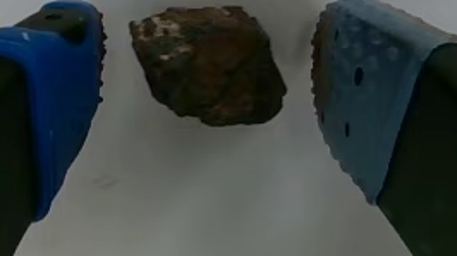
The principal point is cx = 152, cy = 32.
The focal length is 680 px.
**Question:** What are the camera-frame x, y, z coordinates of the brown mineral, in centimetres? The axes are x forward, y right, z up.
**Answer:** 11.4, 0.9, -0.5

